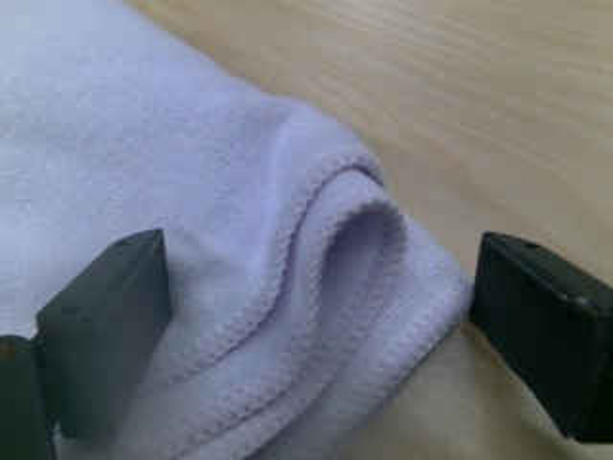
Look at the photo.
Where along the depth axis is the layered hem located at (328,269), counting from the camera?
9.4 cm
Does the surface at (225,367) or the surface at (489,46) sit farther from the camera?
the surface at (489,46)
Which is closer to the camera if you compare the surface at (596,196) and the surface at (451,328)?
the surface at (451,328)
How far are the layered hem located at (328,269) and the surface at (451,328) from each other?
2.9 cm
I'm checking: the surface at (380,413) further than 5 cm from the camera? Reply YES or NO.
YES
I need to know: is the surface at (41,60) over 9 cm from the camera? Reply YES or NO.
YES
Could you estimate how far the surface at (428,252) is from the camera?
9.7 cm
